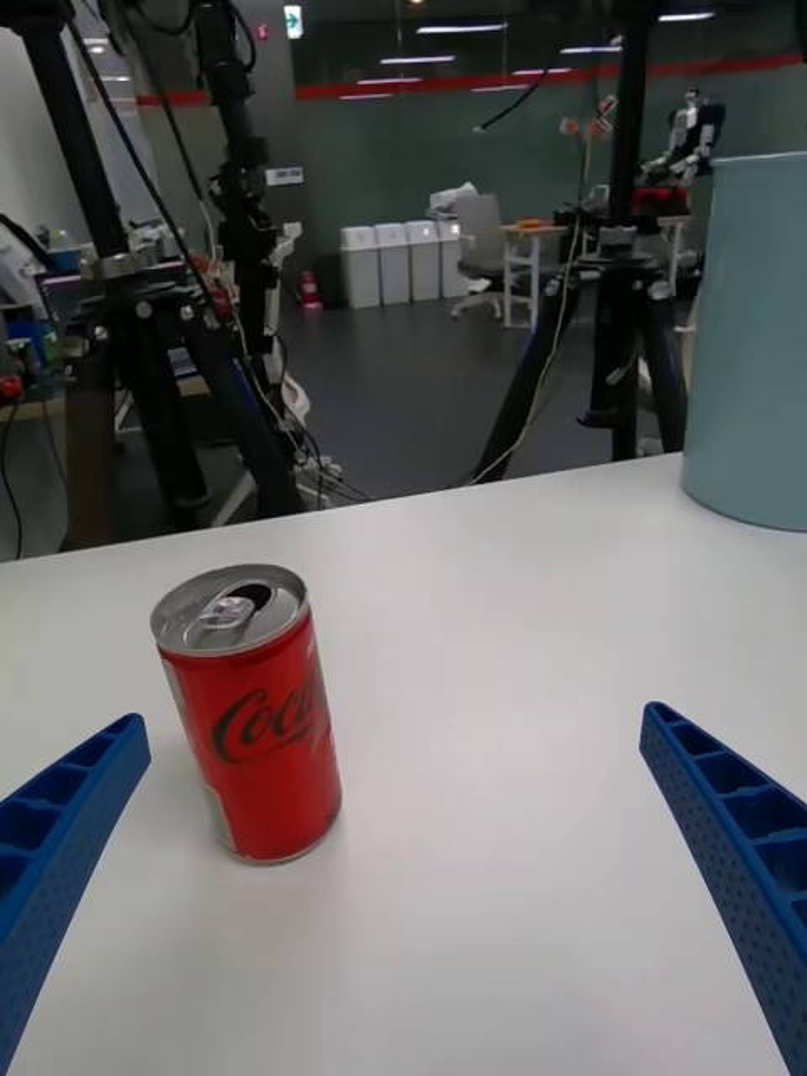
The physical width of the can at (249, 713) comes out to 1.9 inches.
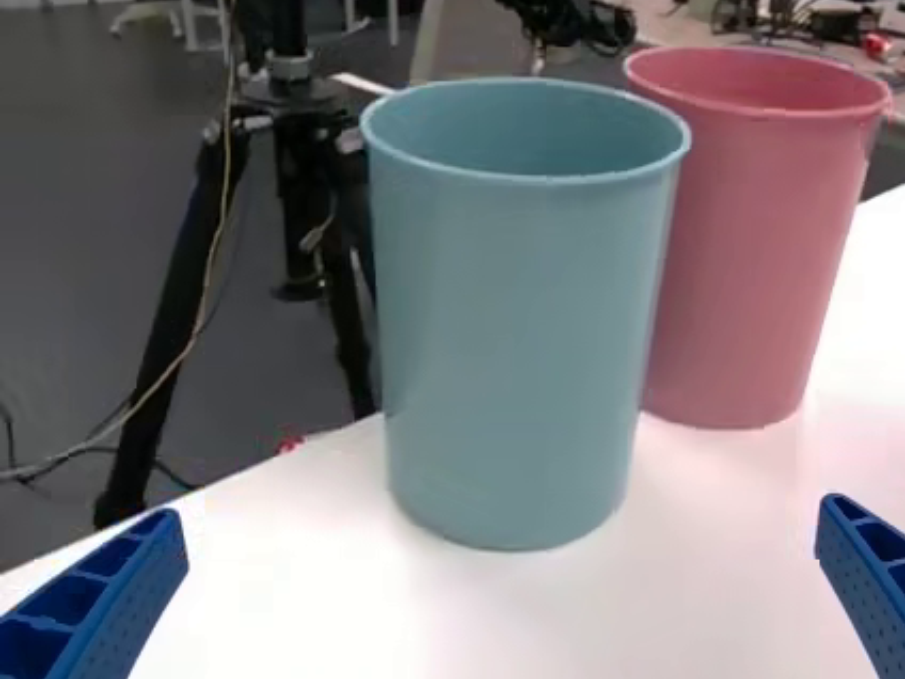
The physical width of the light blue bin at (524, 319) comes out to 5.6 inches.
